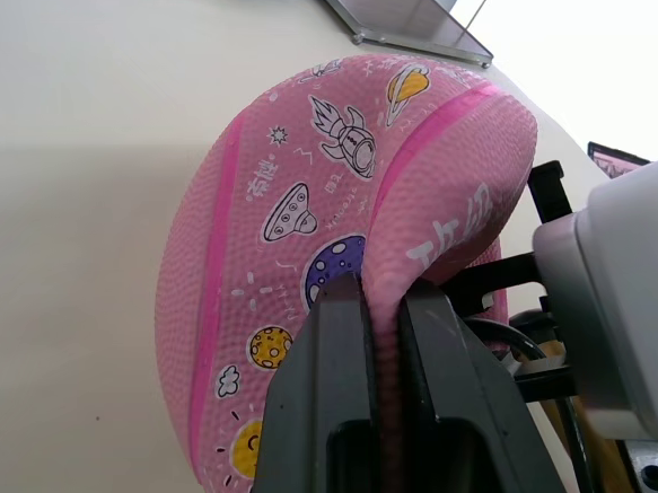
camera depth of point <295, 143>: 12.1 cm
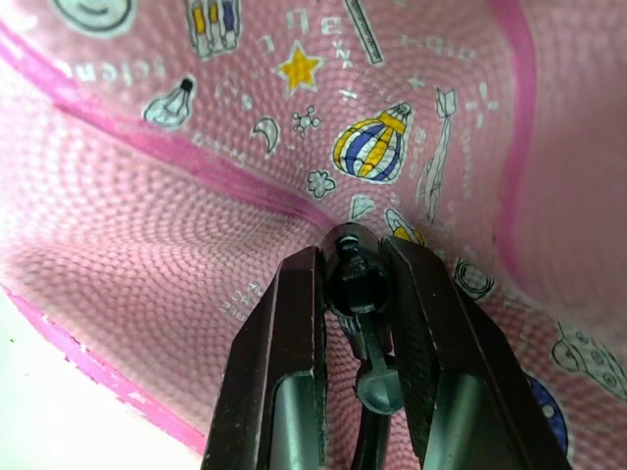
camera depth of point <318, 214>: 10.4 cm
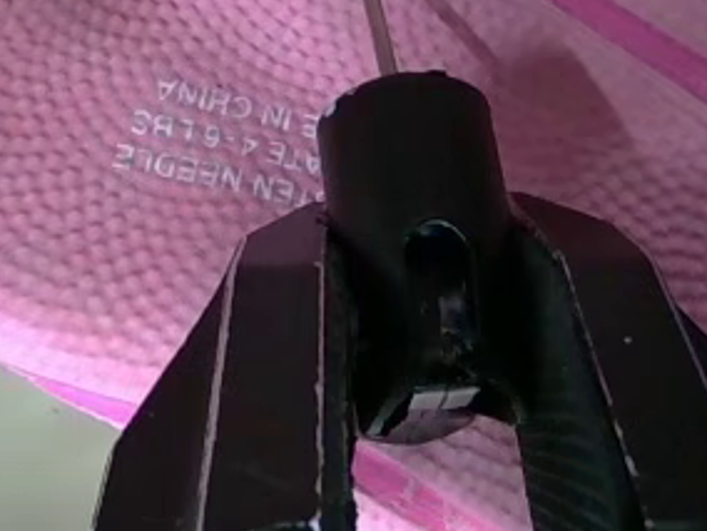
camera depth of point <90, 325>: 9.8 cm
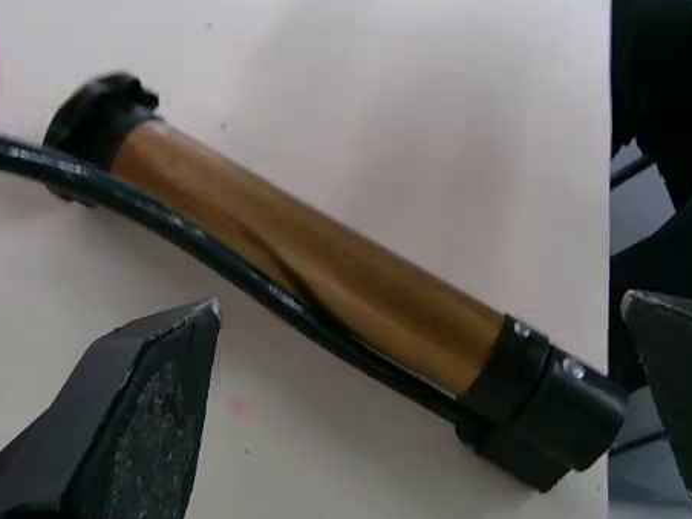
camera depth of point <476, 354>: 17.1 cm
